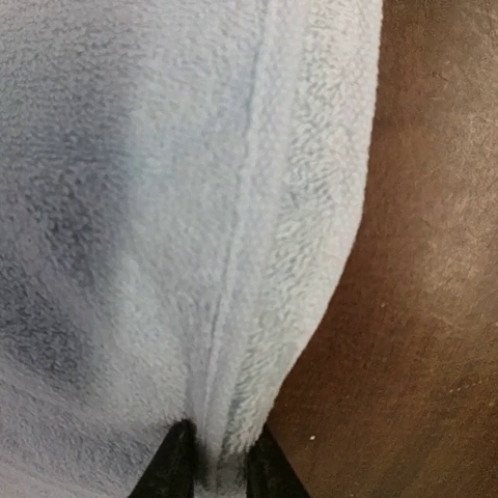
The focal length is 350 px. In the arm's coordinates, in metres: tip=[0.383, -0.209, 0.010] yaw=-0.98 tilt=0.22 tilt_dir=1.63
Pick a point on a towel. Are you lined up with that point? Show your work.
Towel: at (119, 184)
Where the gripper would land: (221, 440)
Gap right in the picture ≈ -0.019 m
Gap up in the picture ≈ 0.073 m
Picture right, in the arm's axes = (cos(yaw), sin(yaw)) = (cos(-0.98), sin(-0.98)) = (0.557, -0.830)
Picture up, in the arm's axes = (-sin(yaw), cos(yaw)) = (0.830, 0.557)
Move = gap right × picture right + gap up × picture up = -0.019 × (0.557, -0.830) + 0.073 × (0.830, 0.557) = (0.050, 0.056) m
Goal = tip + move = (0.383, -0.209) + (0.050, 0.056) = (0.433, -0.153) m
Distance to move = √(0.050² + 0.056²) = 0.075 m
Lined up (within 0.02 m)? 0.075 ≥ 0.02, so no
